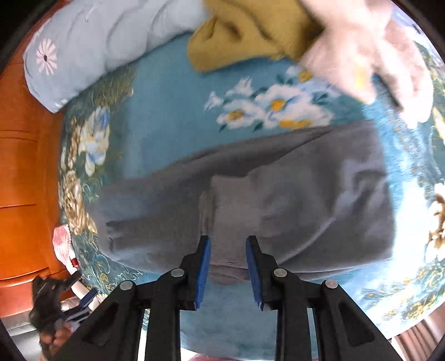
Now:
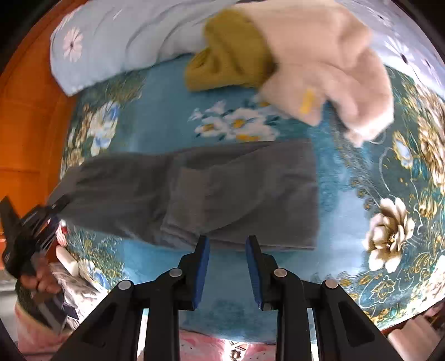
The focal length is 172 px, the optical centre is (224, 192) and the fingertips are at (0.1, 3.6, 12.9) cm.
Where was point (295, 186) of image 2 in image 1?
[370, 186]
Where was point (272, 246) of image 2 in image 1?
[353, 267]
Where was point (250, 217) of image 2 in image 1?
[325, 237]
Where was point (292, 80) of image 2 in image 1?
[345, 45]
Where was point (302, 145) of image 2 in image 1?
[368, 129]
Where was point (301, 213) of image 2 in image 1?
[381, 219]
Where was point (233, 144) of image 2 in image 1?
[277, 134]
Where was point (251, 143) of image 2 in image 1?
[301, 130]
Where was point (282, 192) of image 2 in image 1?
[358, 197]
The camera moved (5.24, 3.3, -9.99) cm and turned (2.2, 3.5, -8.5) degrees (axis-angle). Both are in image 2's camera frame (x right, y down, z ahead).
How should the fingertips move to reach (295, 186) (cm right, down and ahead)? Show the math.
Same point in image 1: (370, 186)
Lens distortion: too large to triangulate
Depth ≈ 26.3 cm
Right of the camera ≈ 11.6 cm
Down from the camera ≈ -0.9 cm
From the fingertips = (right, down, depth) − fingertips = (11.6, -0.9, 26.3) − (0.1, 3.6, 12.9) = (11.5, -4.5, 13.4) cm
Is that point where the fingertips would close? no
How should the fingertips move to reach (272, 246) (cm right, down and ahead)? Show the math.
Same point in image 1: (353, 267)
Lens distortion: too large to triangulate
Depth ≈ 26.0 cm
Right of the camera ≈ 7.8 cm
Down from the camera ≈ 8.7 cm
From the fingertips = (right, down, depth) − fingertips = (7.8, 8.7, 26.0) − (0.1, 3.6, 12.9) = (7.7, 5.1, 13.1) cm
Is that point where the fingertips would close? no
